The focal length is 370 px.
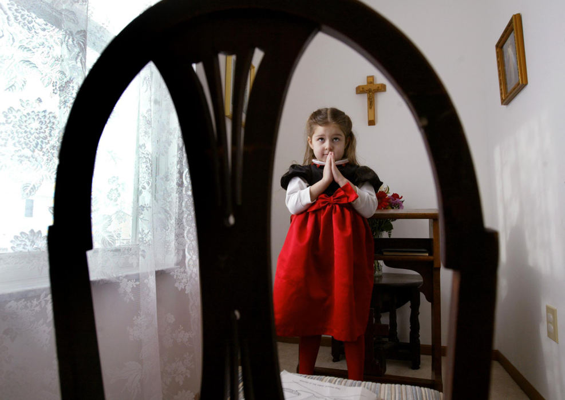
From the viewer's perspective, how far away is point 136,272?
1067 millimetres

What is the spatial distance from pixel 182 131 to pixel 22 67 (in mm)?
667

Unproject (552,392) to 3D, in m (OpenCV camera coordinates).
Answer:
(0.88, 0.63, 1.21)

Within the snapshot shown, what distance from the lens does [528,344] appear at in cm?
144

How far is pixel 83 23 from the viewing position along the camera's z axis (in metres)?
0.87

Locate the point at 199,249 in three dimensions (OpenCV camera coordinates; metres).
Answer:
(-0.06, 0.04, 0.29)

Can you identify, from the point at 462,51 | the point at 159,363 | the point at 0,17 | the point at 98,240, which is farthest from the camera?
the point at 462,51

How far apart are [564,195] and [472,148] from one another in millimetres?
896

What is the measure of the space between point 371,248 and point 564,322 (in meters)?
0.60

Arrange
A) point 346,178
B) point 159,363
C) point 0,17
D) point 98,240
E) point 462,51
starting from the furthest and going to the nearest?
1. point 462,51
2. point 346,178
3. point 159,363
4. point 98,240
5. point 0,17

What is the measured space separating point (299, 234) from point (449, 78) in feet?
4.64

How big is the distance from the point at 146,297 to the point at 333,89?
1678 mm

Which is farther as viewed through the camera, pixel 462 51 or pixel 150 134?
pixel 462 51

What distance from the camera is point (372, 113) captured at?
215cm

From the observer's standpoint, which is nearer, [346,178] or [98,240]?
[98,240]

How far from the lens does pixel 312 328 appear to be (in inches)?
46.1

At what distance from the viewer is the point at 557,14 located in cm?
113

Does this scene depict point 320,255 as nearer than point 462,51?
Yes

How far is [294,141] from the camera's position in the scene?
2.30m

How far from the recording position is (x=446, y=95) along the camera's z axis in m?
0.23

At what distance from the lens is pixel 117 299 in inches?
40.6

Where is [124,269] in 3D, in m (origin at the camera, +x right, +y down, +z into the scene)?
(-0.44, 0.20, 1.05)

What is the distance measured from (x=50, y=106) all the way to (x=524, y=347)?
1.80m
